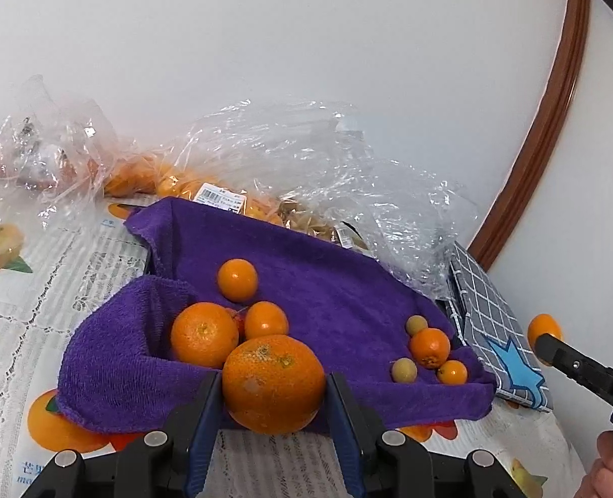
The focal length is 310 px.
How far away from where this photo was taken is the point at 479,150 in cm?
60.7

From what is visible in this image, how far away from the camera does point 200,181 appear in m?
0.37

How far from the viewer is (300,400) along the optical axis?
10.1 cm

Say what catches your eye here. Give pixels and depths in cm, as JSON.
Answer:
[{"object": "purple towel", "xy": [328, 284], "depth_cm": 34.5}, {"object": "orange", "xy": [429, 348], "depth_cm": 27.7}]

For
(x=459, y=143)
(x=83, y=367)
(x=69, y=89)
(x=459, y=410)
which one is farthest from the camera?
(x=459, y=143)

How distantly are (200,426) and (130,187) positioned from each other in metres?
0.34

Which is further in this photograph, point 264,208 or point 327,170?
point 327,170

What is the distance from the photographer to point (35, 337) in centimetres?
12.4

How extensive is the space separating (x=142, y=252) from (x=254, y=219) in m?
0.12

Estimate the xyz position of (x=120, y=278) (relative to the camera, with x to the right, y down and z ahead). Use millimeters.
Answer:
(-143, 18, 207)

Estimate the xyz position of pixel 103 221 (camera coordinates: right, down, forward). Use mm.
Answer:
(-197, -35, 258)

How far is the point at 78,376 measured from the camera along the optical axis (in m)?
0.11

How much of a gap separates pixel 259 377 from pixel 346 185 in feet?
1.23

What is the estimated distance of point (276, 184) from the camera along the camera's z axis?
16.77 inches

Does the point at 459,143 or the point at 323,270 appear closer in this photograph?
the point at 323,270

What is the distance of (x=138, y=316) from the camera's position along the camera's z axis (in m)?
0.14

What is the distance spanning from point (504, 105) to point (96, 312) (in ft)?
2.67

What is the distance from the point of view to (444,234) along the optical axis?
16.64 inches
